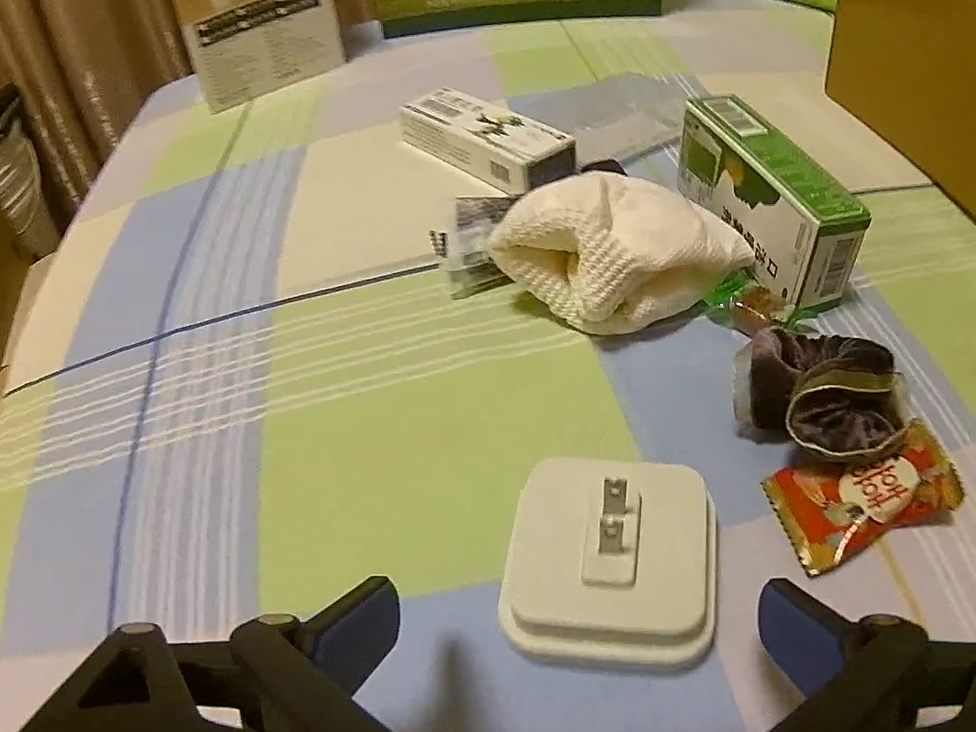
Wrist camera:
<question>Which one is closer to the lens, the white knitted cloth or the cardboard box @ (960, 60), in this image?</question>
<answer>white knitted cloth</answer>
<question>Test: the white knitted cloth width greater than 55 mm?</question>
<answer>yep</answer>
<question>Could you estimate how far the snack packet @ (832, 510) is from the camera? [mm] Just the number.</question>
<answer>203</answer>
